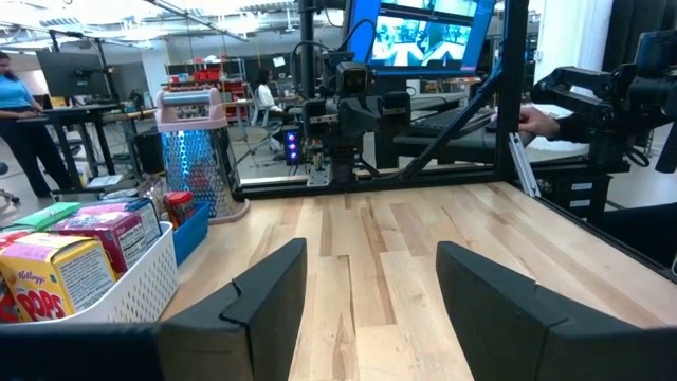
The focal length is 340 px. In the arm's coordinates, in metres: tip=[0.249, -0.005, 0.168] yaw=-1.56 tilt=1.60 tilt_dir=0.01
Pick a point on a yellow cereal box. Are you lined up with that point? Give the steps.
Yellow cereal box: at (48, 280)
Spot straight below the gripper: below the picture
Gap right in the picture ≈ -0.255 m
Gap up in the picture ≈ 0.139 m
Picture right, in the arm's axes = (cos(yaw), sin(yaw)) = (cos(-1.56), sin(-1.56)) = (0.011, -1.000)
Picture up, in the arm's axes = (-sin(yaw), cos(yaw)) = (1.000, 0.011)
Move = gap right × picture right + gap up × picture up = -0.255 × (0.011, -1.000) + 0.139 × (1.000, 0.011) = (0.136, 0.257) m
Goal = tip + move = (0.249, -0.005) + (0.136, 0.257) = (0.385, 0.252) m
Length of the move = √(0.136² + 0.257²) = 0.291 m
Lined up (within 0.02 m)? 0.291 ≥ 0.02, so no
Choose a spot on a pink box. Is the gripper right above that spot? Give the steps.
Pink box: at (106, 229)
Spot straight below the gripper: below the picture
Gap right in the picture ≈ -0.233 m
Gap up in the picture ≈ 0.190 m
Picture right, in the arm's axes = (cos(yaw), sin(yaw)) = (cos(-1.56), sin(-1.56)) = (0.011, -1.000)
Picture up, in the arm's axes = (-sin(yaw), cos(yaw)) = (1.000, 0.011)
Move = gap right × picture right + gap up × picture up = -0.233 × (0.011, -1.000) + 0.190 × (1.000, 0.011) = (0.187, 0.235) m
Goal = tip + move = (0.249, -0.005) + (0.187, 0.235) = (0.436, 0.230) m
Length of the move = √(0.187² + 0.235²) = 0.300 m
Lined up (within 0.02 m)? 0.300 ≥ 0.02, so no
